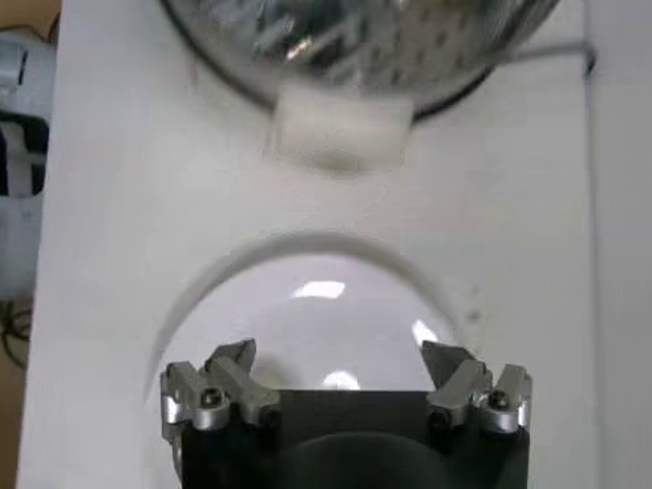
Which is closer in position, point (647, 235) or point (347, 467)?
point (347, 467)

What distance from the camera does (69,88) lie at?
16.17 inches

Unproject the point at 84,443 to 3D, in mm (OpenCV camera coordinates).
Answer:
(-218, 179, 385)

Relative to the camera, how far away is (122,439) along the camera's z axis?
389mm

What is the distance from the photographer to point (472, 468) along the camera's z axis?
0.128 m

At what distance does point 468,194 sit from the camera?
0.456 metres

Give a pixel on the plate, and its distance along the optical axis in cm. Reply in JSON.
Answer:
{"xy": [276, 312], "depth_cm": 41.5}

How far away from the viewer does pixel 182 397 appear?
156 millimetres

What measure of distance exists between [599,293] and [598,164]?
0.142m

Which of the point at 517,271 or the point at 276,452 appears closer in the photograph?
the point at 276,452

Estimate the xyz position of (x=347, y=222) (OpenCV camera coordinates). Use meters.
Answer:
(0.021, -0.022, 0.433)

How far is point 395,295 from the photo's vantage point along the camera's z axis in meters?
0.432

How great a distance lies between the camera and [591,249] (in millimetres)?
473

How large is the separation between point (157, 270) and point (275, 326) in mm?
123

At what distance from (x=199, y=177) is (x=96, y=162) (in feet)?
0.320

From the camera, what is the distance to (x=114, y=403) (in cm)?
39.1

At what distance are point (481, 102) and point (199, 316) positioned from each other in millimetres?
364

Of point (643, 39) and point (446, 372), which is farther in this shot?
point (643, 39)
